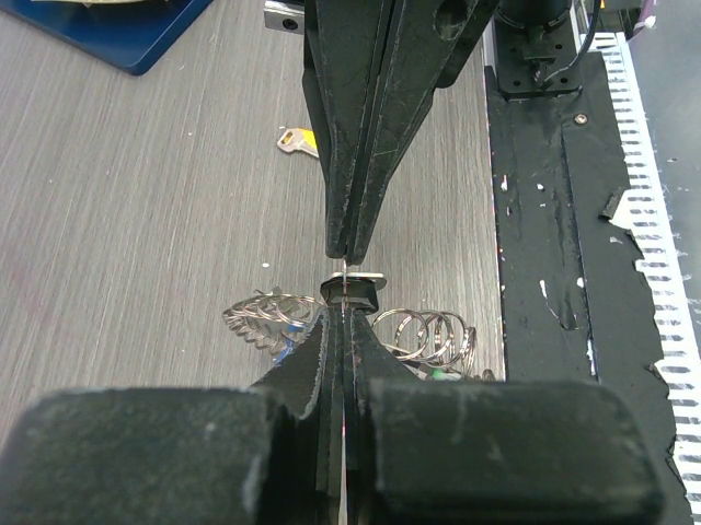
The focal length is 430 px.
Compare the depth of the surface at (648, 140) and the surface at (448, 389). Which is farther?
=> surface at (648, 140)
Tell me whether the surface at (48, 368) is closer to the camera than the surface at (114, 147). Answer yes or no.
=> yes
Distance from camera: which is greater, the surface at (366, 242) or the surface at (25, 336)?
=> surface at (25, 336)
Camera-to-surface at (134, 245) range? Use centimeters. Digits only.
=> 39.1
